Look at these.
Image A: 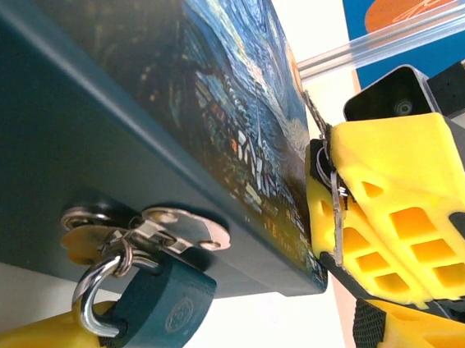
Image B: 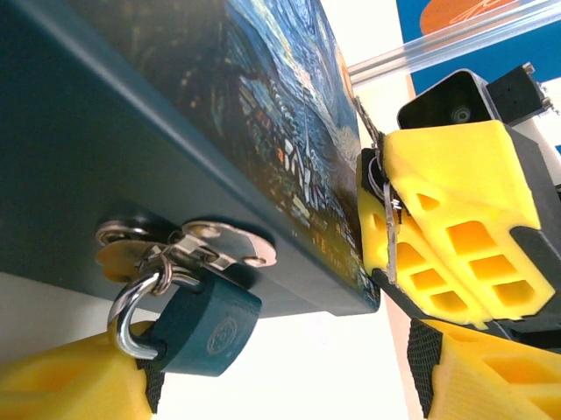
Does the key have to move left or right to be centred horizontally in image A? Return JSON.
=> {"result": "left"}
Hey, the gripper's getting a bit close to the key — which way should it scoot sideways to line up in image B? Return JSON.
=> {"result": "right"}
